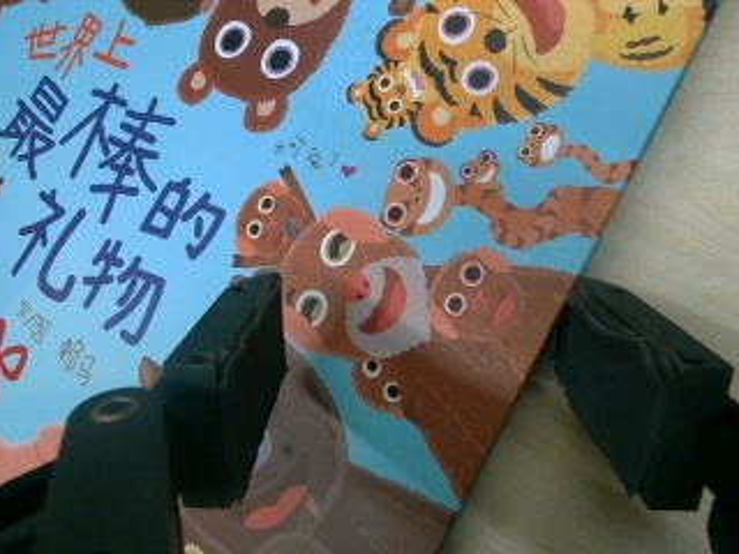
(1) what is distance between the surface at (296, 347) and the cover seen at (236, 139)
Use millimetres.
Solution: 60 mm
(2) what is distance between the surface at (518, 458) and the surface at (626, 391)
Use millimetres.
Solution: 41 mm
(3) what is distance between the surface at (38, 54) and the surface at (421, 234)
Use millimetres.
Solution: 161 mm
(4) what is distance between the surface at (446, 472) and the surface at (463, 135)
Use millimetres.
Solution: 73 mm
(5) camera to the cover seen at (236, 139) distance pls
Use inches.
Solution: 5.4 in
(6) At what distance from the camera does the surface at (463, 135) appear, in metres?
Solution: 0.113 m
